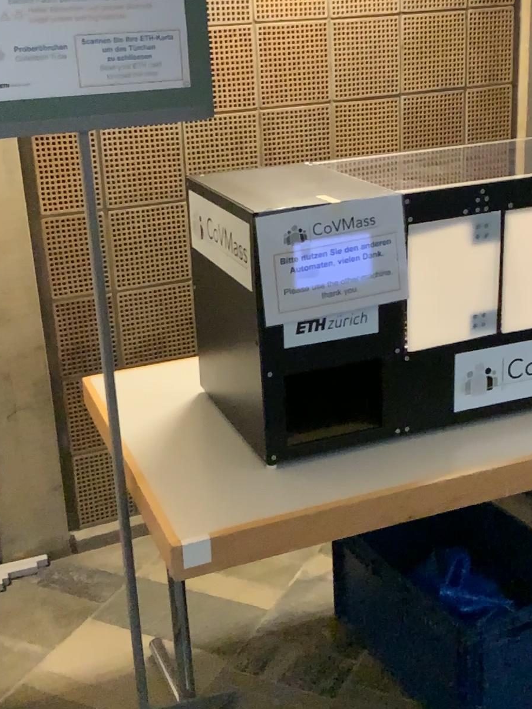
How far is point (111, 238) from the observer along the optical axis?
277 cm

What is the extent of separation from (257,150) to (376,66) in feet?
1.57

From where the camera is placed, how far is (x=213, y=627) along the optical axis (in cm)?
258

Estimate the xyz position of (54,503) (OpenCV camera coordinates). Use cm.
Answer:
(-65, 46, 295)

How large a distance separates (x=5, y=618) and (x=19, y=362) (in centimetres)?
72

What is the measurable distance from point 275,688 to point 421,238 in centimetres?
120

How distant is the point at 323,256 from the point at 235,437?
1.55 ft

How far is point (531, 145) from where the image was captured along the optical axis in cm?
299

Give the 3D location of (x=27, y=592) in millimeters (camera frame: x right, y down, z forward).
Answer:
(-699, 695, 2826)

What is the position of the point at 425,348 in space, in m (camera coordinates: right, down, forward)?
(0.32, -0.01, 1.91)

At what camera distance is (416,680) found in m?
2.27

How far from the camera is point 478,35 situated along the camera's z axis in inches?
121

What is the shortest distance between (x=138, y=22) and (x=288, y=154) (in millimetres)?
1355

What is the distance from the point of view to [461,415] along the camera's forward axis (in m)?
2.00

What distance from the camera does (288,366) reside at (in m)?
1.82

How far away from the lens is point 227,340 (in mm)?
2071

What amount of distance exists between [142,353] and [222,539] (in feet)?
4.36

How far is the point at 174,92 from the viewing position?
1.67 m
